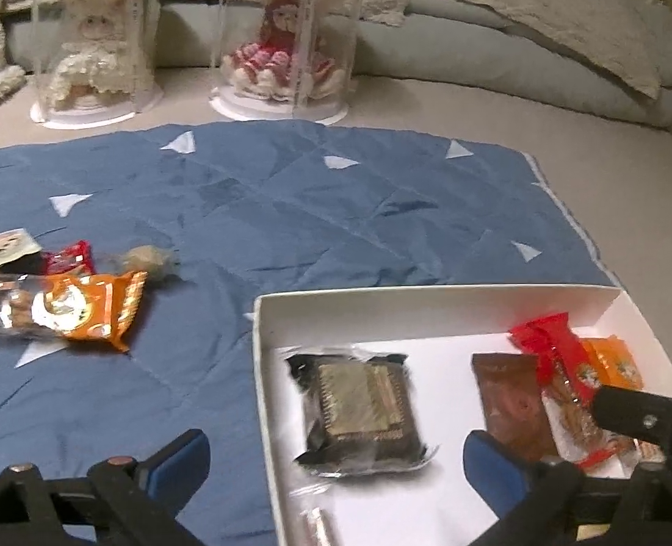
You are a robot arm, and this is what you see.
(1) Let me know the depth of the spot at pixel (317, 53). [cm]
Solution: 55.5 centimeters.
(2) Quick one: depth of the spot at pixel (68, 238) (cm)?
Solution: 34.1 centimeters.
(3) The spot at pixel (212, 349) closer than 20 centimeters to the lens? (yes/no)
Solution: No.
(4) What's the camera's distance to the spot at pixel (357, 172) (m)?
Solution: 0.470 meters.
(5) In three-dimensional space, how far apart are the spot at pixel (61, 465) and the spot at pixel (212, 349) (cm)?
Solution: 12.9 centimeters.
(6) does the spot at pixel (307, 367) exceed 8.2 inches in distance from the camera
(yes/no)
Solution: Yes.
